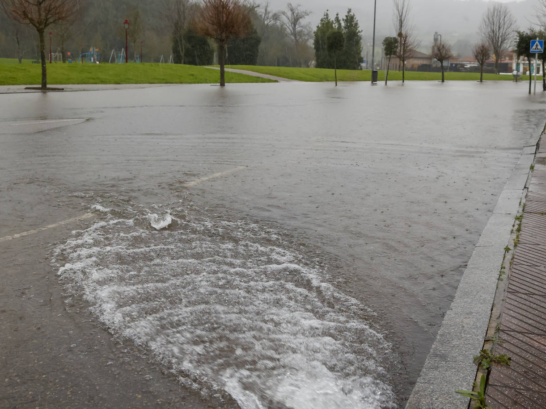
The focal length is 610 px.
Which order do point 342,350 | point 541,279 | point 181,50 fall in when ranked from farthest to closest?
point 181,50 → point 541,279 → point 342,350

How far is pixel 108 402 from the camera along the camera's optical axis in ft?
7.91

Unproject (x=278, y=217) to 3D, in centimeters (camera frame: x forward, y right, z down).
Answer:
(527, 5, 11)

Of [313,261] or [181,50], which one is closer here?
[313,261]

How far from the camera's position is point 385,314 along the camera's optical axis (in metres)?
3.28

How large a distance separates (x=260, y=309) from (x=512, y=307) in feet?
4.31

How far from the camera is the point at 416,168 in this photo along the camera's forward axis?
7.80 m

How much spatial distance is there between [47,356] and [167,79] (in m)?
39.6

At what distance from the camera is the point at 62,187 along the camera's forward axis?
6.35m

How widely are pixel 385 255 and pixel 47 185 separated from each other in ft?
12.7

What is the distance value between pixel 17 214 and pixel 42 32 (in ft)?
80.1

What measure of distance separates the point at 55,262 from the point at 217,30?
29675 mm

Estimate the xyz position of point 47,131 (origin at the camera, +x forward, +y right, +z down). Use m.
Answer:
(11.49, -4.25, -1.38)

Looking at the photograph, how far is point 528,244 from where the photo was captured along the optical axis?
14.0ft

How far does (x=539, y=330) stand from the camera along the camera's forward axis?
2843mm

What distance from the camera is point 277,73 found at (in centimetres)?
5331

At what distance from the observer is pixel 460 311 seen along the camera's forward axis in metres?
3.19

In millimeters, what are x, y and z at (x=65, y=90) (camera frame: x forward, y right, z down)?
(28864, -9831, -5403)

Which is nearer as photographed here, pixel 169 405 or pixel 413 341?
pixel 169 405

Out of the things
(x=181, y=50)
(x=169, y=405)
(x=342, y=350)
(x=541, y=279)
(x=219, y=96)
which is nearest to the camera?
(x=169, y=405)

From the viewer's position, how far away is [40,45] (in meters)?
26.9

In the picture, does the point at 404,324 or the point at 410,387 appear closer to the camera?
the point at 410,387

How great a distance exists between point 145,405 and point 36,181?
4852 millimetres
